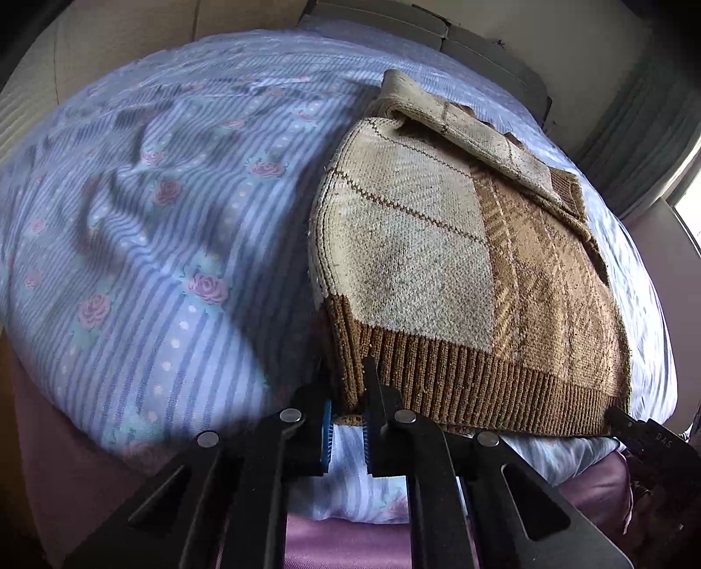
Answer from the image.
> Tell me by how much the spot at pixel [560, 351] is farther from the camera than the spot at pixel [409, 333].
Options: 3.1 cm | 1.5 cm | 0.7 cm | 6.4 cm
3.1 cm
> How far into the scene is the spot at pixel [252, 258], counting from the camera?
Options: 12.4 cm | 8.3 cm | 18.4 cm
12.4 cm
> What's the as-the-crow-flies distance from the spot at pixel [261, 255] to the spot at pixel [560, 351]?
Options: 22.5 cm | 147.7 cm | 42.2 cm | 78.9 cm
22.5 cm
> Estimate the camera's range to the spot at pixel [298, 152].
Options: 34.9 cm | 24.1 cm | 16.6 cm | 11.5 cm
16.6 cm
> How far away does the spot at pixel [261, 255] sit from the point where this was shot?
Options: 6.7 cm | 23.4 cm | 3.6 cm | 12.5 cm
12.5 cm
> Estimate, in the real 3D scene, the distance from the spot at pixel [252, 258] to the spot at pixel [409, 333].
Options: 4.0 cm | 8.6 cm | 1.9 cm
8.6 cm
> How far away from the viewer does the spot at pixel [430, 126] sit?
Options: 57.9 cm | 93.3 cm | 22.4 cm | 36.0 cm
22.4 cm
